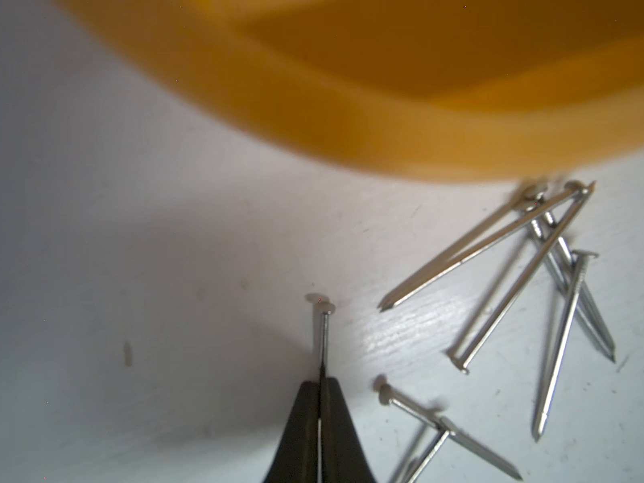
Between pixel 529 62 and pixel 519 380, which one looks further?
pixel 519 380

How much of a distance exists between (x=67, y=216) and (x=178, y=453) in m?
0.07

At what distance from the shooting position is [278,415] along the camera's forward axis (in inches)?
3.11

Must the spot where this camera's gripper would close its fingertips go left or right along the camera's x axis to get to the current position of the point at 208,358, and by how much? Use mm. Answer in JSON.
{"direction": "left", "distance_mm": 31}

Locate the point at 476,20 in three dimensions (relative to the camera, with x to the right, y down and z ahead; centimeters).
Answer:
(3.7, -4.9, 6.3)

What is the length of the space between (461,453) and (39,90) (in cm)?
15.0

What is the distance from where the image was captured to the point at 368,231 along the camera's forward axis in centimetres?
7.4

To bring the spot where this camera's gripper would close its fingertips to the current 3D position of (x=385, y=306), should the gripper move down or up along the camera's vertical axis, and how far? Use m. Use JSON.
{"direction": "up", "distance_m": 0.031}

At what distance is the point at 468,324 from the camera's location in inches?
3.25

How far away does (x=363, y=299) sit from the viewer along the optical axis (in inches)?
3.01

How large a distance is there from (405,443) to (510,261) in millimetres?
62

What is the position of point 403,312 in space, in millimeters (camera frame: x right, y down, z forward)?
(24, 19, 79)

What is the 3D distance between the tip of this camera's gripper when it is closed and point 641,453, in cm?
11.9

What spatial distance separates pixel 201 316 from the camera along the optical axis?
2.87 inches

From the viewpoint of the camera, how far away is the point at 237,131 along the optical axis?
0.07 meters

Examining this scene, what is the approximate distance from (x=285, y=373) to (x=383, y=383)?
3.0 cm

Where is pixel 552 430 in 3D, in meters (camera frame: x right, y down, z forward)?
(0.079, 0.060, 0.094)

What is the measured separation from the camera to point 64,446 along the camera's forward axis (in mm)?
77

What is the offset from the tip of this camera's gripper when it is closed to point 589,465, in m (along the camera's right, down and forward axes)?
(0.097, 0.027, 0.003)

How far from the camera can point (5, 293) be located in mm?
67

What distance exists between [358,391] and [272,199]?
58 millimetres

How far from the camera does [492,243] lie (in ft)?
0.26
